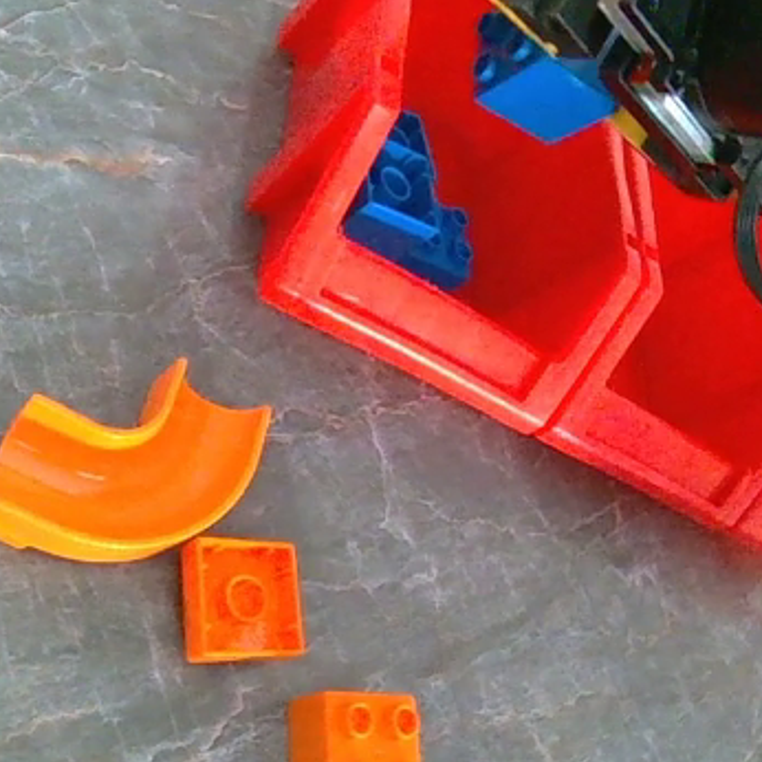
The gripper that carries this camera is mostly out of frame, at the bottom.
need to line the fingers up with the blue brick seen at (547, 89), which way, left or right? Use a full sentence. The blue brick seen at (547, 89) is positioned to the gripper's right.
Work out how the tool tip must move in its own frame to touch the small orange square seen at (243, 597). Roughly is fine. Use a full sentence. The fingertips will meet the small orange square seen at (243, 597) after a gripper-frame move of 30 mm left, 72 mm down and 126 mm forward.
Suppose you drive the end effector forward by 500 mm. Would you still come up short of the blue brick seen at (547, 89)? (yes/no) no
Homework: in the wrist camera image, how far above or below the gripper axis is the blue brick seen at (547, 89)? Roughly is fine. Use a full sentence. In the tool frame, the up-or-down offset from the tool line to the blue brick seen at (547, 89) is 53 mm up.
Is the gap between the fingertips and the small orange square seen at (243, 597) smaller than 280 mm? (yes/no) yes
